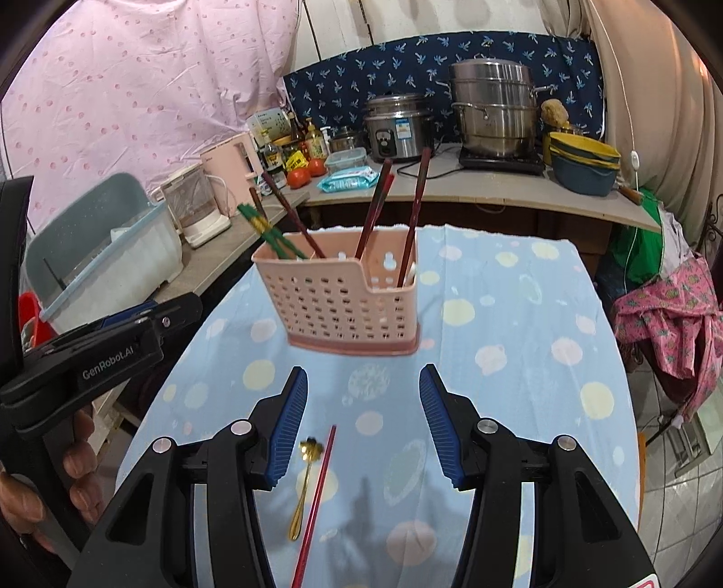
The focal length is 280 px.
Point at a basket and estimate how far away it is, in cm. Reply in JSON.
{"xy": [345, 305], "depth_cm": 31.3}
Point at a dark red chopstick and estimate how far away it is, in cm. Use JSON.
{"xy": [269, 180], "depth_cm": 29.5}
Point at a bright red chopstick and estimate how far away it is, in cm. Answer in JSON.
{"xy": [315, 505], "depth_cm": 22.9}
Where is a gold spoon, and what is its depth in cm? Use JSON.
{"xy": [312, 450], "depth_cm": 27.4}
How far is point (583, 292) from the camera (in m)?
0.36
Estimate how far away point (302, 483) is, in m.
0.25
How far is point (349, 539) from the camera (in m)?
0.20
